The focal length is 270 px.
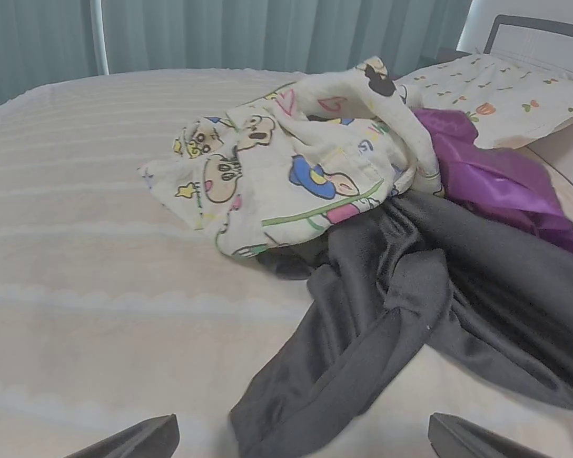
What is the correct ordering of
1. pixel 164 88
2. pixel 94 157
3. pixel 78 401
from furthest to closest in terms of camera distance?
pixel 164 88 > pixel 94 157 > pixel 78 401

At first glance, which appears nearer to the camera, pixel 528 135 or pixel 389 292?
pixel 389 292

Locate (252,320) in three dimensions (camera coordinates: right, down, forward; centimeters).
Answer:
(-2.2, 5.7, 16.5)

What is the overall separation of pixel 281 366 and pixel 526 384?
0.514 ft

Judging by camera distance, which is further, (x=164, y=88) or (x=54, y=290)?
(x=164, y=88)

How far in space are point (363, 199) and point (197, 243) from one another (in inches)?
5.21

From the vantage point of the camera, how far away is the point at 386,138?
0.616 feet

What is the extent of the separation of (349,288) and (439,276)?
0.210 ft

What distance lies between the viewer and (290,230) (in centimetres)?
17.1

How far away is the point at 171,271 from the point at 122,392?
92 mm

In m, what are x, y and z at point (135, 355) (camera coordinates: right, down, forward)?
(-0.091, 0.071, 0.138)

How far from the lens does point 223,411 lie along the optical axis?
0.388ft

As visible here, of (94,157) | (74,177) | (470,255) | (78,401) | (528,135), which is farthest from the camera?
(528,135)

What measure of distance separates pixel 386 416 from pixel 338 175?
148mm

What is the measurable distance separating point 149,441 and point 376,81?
22.8 cm

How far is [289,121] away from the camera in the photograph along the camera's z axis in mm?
208

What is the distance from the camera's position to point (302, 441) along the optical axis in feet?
0.31

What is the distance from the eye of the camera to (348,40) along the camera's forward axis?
123.2 cm

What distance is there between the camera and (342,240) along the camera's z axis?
0.548 ft

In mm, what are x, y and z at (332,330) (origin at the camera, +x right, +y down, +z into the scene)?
(24, 54, 138)

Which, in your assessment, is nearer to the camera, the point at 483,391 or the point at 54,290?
the point at 483,391

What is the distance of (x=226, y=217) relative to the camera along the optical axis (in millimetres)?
203

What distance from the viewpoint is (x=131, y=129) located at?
432 mm
